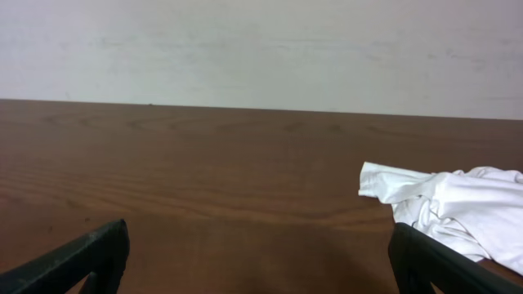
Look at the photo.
(1) What distance is the white garment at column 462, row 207 from the camera at, in millimeters?
Solution: 306 millimetres
(2) In this wrist-cam shot, is the white garment right of the fingers? (yes/no)
Solution: yes
